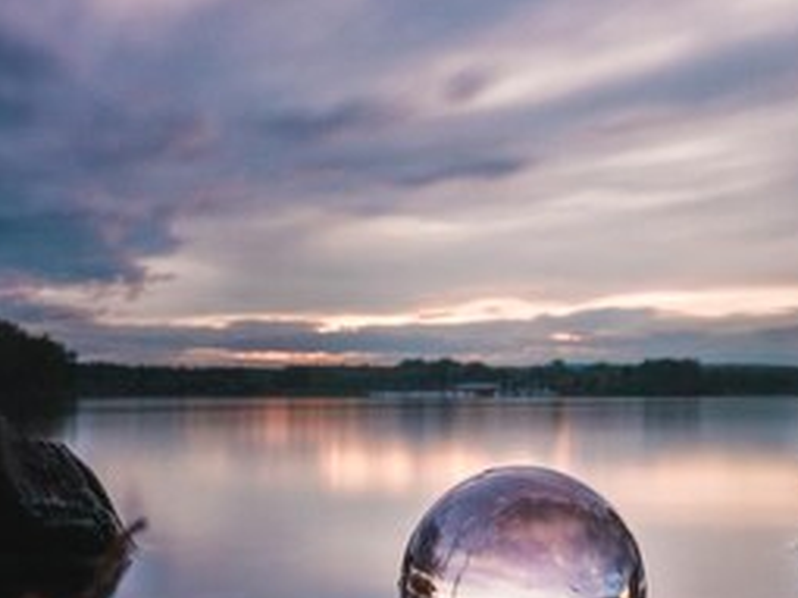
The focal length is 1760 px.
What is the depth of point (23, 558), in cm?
80.8
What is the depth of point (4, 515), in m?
0.795
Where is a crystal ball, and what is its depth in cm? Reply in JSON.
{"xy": [521, 558], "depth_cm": 56.0}
